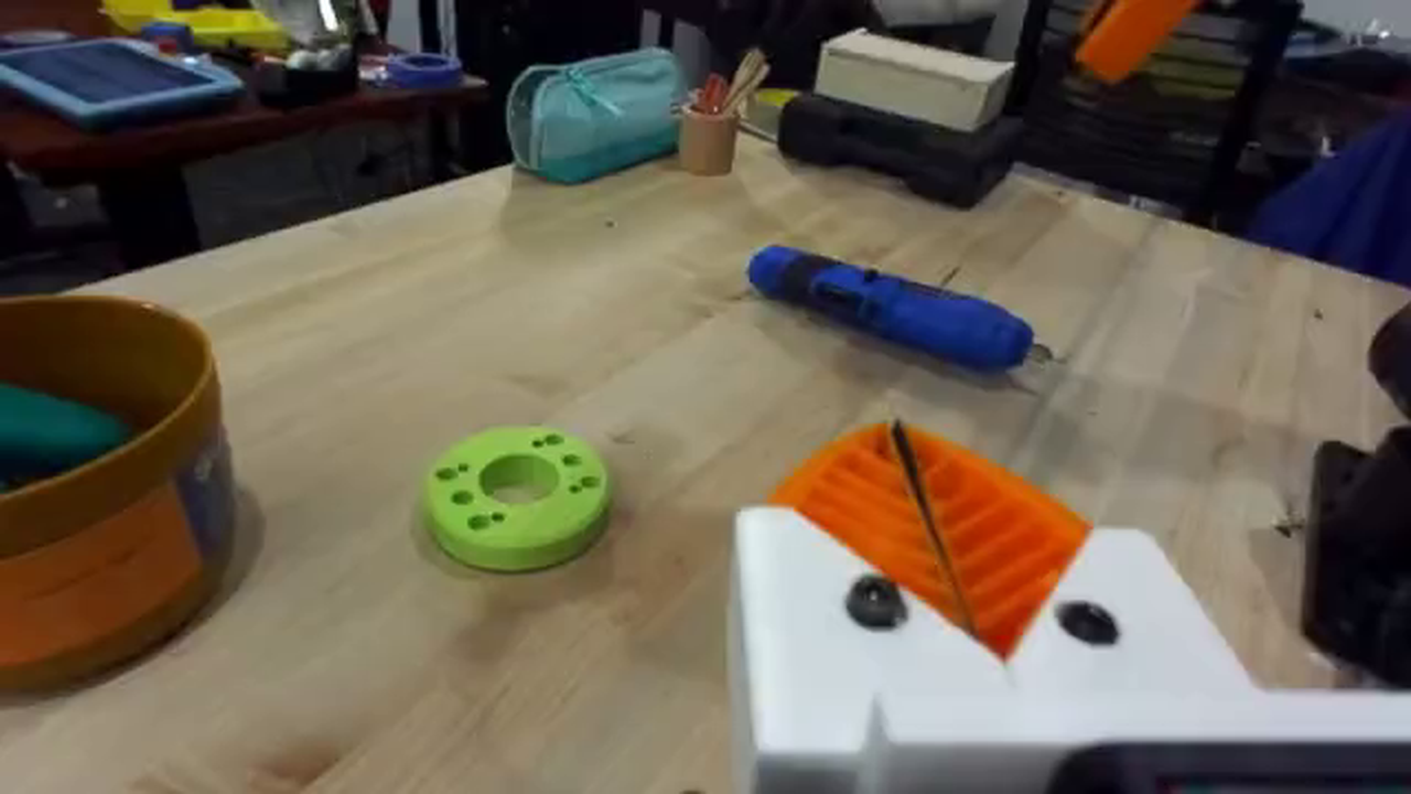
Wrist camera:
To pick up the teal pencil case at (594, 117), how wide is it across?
Approximately 10.7 centimetres
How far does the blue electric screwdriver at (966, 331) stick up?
Approximately 4.2 centimetres
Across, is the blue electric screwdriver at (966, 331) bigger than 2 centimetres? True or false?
True
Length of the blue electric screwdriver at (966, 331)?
Approximately 20.5 centimetres
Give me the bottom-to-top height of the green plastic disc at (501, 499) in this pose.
Approximately 2.1 centimetres
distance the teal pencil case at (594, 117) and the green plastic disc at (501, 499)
Approximately 47.9 centimetres
